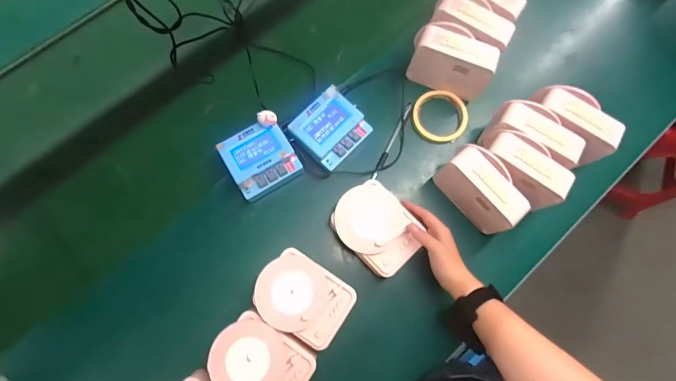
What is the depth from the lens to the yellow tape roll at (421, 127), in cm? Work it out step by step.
Opposite edges: (411, 116), (468, 116)
Actual size across the line of sight: about 9.8 cm
Size in pixels = 468 - 411 = 57 px
Focal length: about 360 px
Distance from the camera = focal length * actual size / size in pixels = 360 * 9.8 / 57 = 61.9 cm
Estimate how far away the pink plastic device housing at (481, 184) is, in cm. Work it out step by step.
Opposite edges: (452, 157), (516, 224)
Actual size across the line of sight: about 14.1 cm
Size in pixels = sqrt((516 - 452)^2 + (224 - 157)^2) = 93 px
Distance from the camera = focal length * actual size / size in pixels = 360 * 14.1 / 93 = 54.6 cm
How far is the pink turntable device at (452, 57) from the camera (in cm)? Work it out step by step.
Opposite edges: (414, 41), (495, 71)
Actual size across the line of sight: about 14.2 cm
Size in pixels = sqrt((495 - 414)^2 + (71 - 41)^2) = 86 px
Distance from the camera = focal length * actual size / size in pixels = 360 * 14.2 / 86 = 59.4 cm
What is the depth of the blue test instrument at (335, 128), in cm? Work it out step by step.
Opposite edges: (306, 151), (354, 104)
Actual size across the line of sight: about 10.8 cm
Size in pixels = sqrt((354 - 306)^2 + (151 - 104)^2) = 67 px
Distance from the camera = focal length * actual size / size in pixels = 360 * 10.8 / 67 = 58.0 cm
